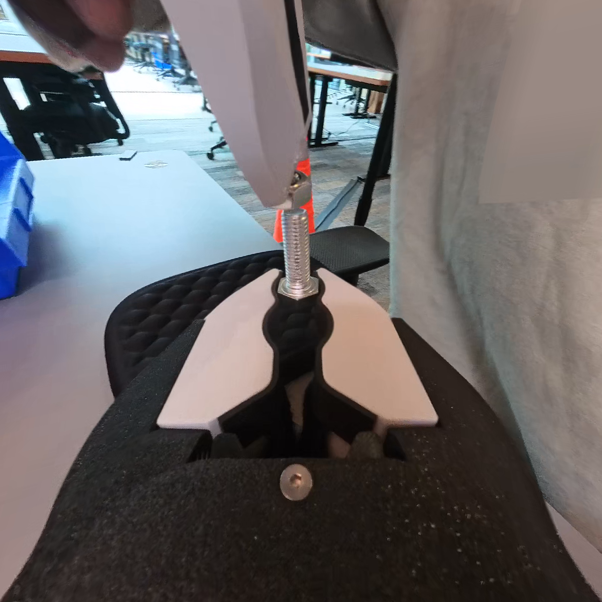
Need depth of the nut @ (302, 193) from the camera. 8.8 centimetres
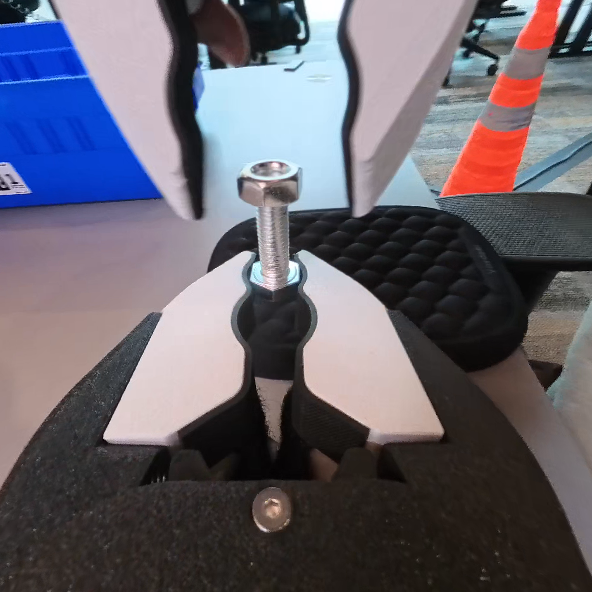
Need depth of the nut @ (269, 182) from the camera. 8.4 centimetres
